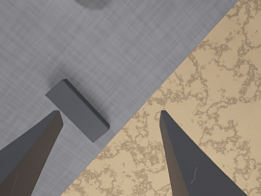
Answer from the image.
1. What's the camera's distance to the block at pixel (78,110)? I need it in meters. A rough figure will do.
0.22 meters
2. Depth estimate for the spot at pixel (134,121), please. I need it in meters. A rough figure will do.
1.17 meters
3. Range to the spot at pixel (228,140)? I need it in meters. A rough figure will do.
1.26 meters
4. The spot at pixel (139,0) to the spot at pixel (228,140), how far? I need it in meters. A rough figure will do.
1.39 meters
5. Find the distance between the spot at pixel (147,119) and the camera. I need it in meters. A rough figure will do.
1.17 meters
6. How far away does the spot at pixel (198,35) sit from the point where this was shot? I need it in meters. A rough figure will do.
0.23 meters
7. Depth check: is the spot at pixel (139,0) in front of the spot at pixel (231,164) from the camera's point of view? Return a boolean.
true
8. distance from camera to the spot at pixel (250,105)? I need it in meters. A rough figure will do.
1.22 meters
